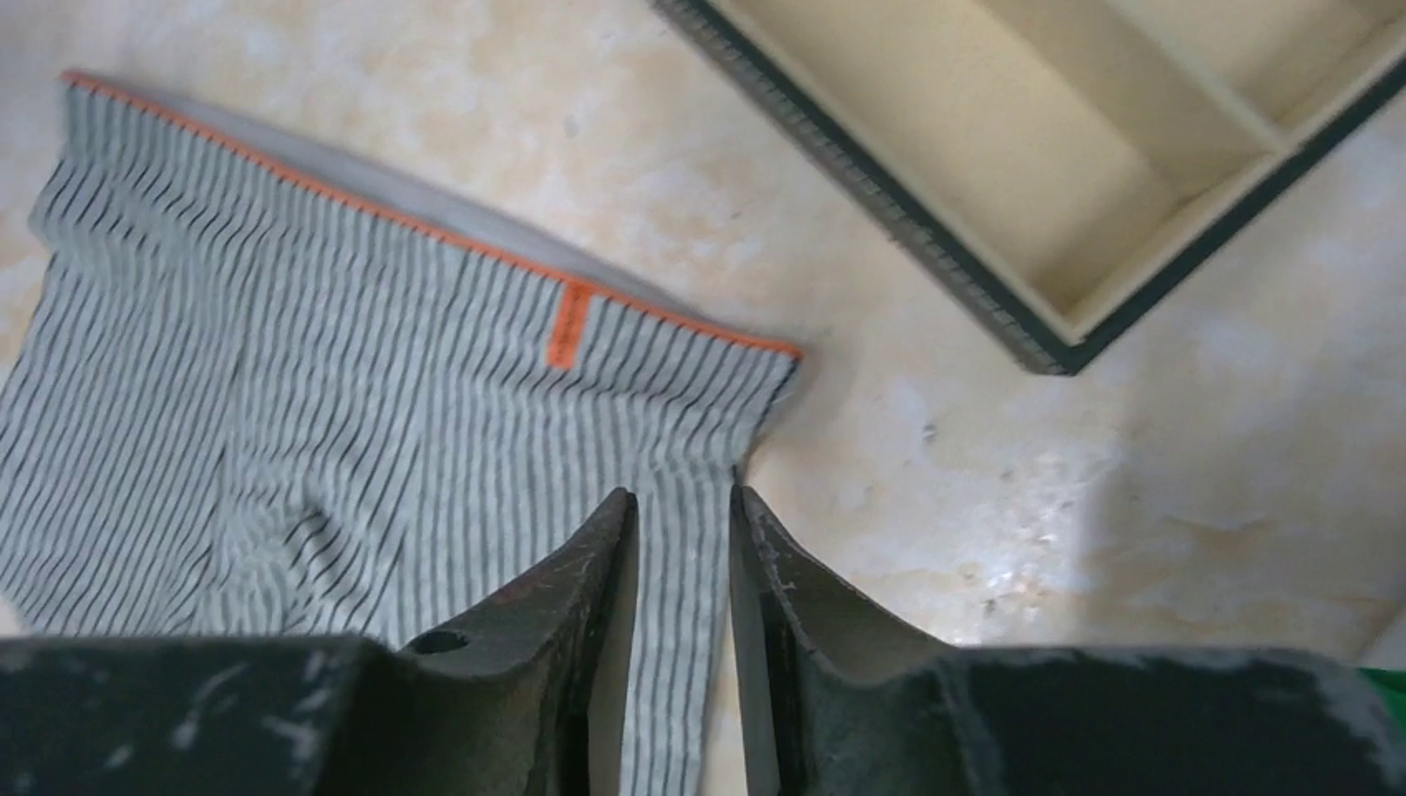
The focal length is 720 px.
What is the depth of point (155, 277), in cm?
29.6
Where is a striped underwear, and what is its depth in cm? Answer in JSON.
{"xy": [334, 402], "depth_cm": 27.4}
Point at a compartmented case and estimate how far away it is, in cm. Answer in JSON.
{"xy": [1061, 136], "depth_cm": 20.6}
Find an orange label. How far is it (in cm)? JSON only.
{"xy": [569, 327], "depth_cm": 24.7}
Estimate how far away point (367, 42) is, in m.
0.26
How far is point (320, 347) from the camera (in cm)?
27.5
